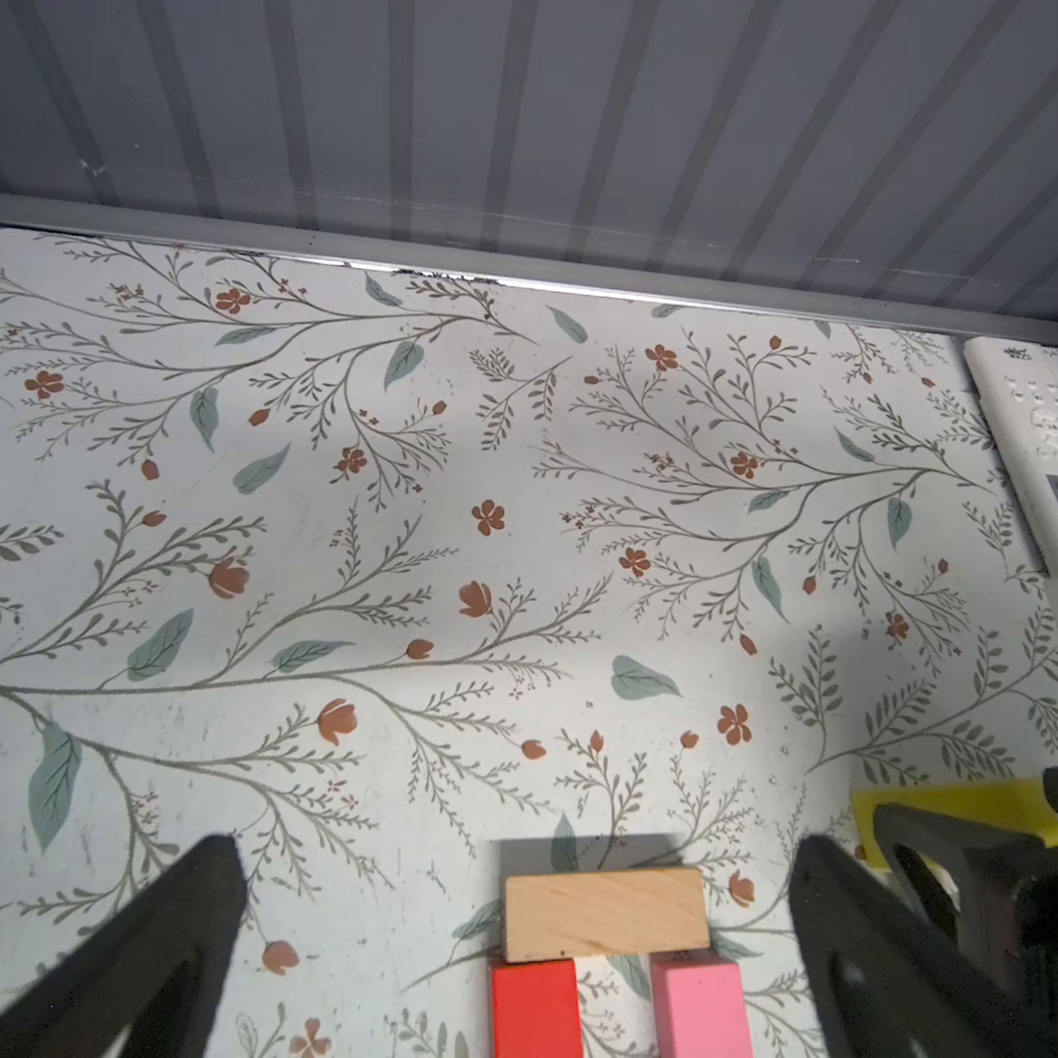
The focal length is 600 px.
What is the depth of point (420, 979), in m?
0.209
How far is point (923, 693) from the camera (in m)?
0.289
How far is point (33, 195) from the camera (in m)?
0.346
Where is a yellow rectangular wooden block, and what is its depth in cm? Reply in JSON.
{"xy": [611, 912], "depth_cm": 21.4}
